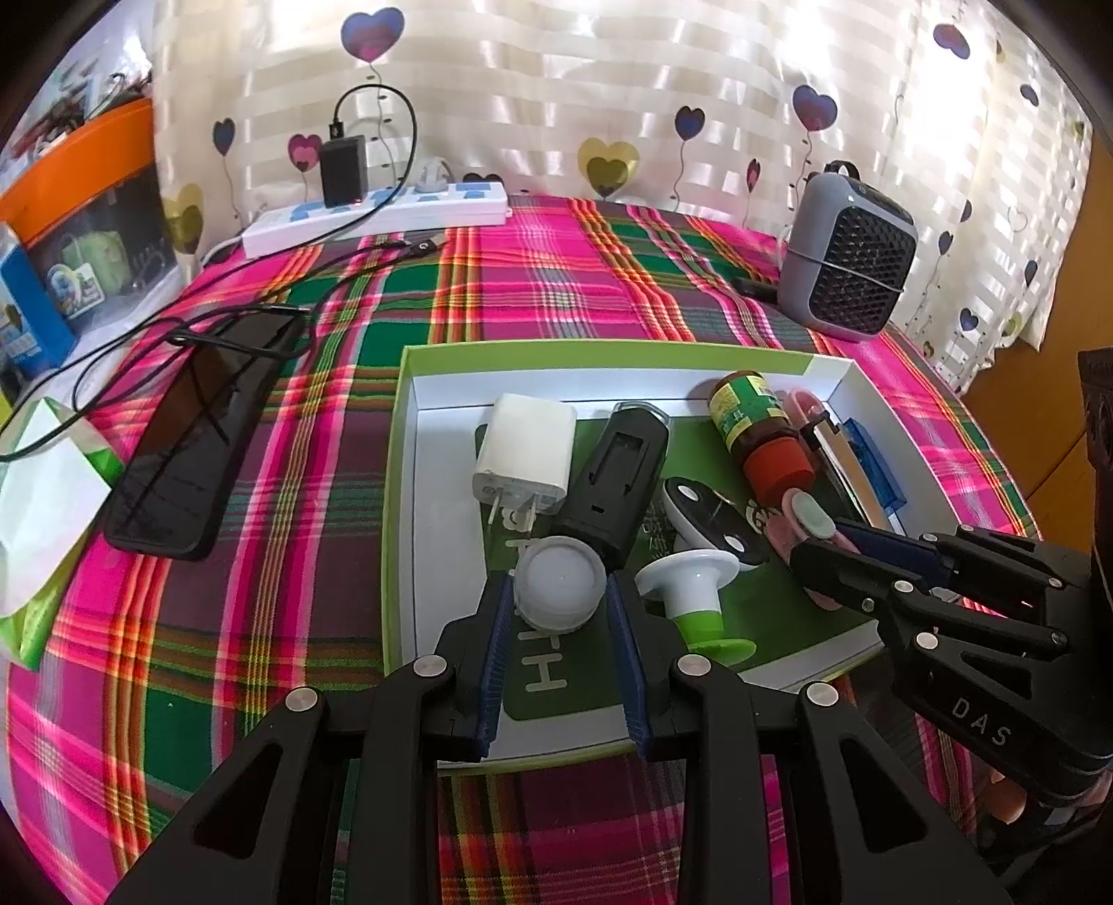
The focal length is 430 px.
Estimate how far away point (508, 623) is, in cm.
10.4
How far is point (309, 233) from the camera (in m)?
0.289
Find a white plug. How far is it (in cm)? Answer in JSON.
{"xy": [523, 466], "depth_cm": 14.3}
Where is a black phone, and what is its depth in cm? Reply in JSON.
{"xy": [195, 431], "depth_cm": 15.0}
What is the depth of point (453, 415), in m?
0.180
